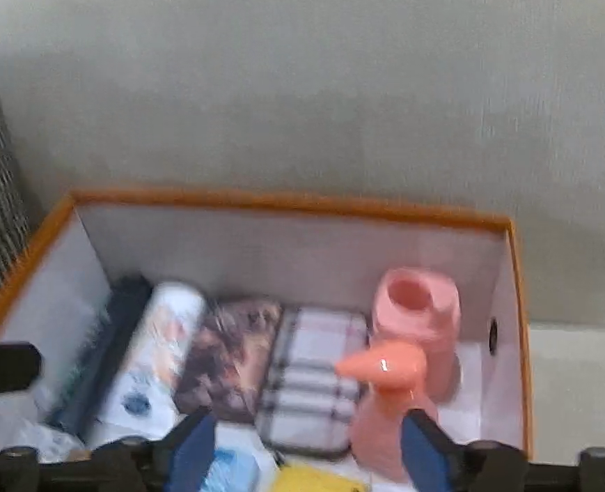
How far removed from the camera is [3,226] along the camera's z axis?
0.382 meters

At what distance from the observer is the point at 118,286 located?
1.304ft

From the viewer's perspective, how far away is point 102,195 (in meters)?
0.346

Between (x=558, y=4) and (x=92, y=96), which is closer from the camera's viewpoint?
(x=558, y=4)

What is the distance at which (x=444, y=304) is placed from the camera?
29.1 cm

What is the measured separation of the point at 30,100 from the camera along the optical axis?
39.3cm

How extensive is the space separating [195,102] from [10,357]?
250mm

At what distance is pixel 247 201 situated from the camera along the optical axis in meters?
0.323

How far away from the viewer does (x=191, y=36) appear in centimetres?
35.2

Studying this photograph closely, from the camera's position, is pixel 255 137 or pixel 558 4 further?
pixel 255 137

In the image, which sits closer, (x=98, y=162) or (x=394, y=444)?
(x=394, y=444)

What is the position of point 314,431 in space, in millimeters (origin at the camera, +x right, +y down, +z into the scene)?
(7, 112, 302)

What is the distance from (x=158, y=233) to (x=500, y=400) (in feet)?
0.812

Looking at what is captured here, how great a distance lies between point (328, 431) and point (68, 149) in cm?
30.9

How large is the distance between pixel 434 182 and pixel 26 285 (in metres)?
0.284

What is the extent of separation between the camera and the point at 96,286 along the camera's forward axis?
14.94 inches

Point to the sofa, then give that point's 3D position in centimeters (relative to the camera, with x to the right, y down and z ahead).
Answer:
[319,56], at (1.0, -13.0, 34.0)

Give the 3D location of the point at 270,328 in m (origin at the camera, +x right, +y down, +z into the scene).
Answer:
(-0.022, 0.057, 0.360)
